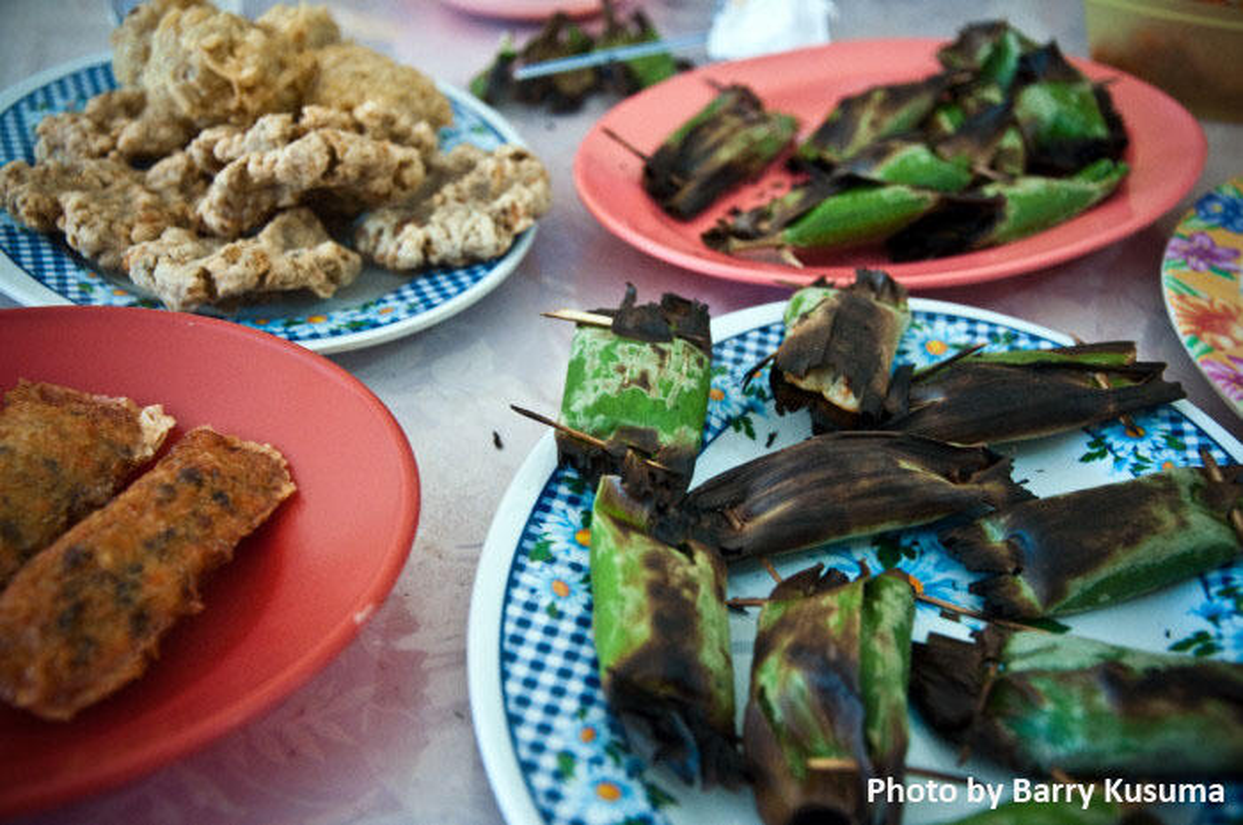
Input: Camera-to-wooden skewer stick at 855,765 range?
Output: About 28.7 cm
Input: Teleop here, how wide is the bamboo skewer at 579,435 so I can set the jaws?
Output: About 0.2 cm
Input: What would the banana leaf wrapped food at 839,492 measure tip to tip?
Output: About 10.4 cm
